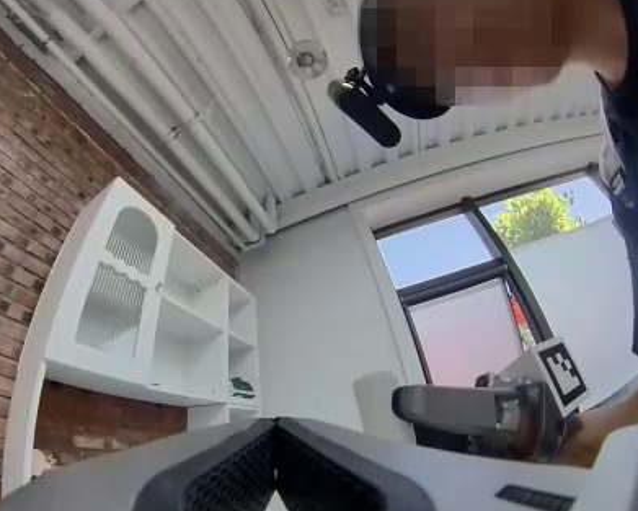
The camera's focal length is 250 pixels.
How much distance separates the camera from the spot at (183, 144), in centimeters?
133.8 centimeters
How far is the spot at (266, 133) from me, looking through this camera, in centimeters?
180.6 centimeters
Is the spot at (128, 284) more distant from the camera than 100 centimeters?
No
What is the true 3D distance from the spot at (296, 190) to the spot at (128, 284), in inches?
73.0 inches
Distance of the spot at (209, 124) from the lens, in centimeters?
158.1 centimeters
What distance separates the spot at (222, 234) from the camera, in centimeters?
198.9 centimeters
